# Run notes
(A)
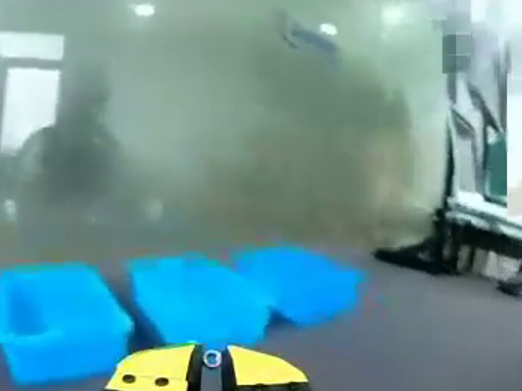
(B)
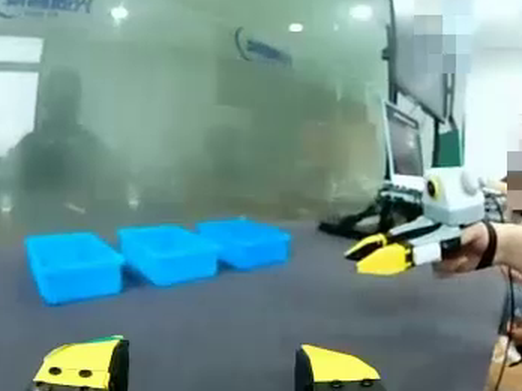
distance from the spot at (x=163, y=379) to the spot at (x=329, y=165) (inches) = 40.7
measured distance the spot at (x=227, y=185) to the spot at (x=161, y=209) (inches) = 8.0
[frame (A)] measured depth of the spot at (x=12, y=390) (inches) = 6.3
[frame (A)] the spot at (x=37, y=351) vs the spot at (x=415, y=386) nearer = spot at (x=37, y=351)
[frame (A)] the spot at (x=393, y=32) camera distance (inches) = 38.7
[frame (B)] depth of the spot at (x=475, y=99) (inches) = 87.4
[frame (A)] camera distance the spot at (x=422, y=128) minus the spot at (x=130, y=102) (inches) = 26.4
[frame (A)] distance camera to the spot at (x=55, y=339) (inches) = 7.5
